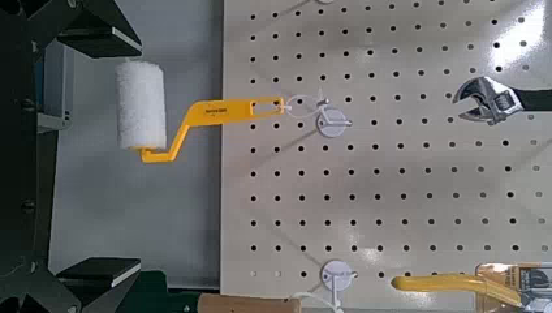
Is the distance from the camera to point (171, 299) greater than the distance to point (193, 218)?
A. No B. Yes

A

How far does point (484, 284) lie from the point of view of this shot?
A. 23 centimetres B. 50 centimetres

A

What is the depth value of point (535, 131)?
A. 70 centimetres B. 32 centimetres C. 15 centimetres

B

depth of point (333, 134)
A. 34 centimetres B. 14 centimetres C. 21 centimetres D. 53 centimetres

A

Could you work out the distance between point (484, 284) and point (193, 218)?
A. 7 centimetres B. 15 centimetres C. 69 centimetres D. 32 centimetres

D

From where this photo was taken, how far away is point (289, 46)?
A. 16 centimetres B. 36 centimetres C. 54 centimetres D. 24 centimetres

B

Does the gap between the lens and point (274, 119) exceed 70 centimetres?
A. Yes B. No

B

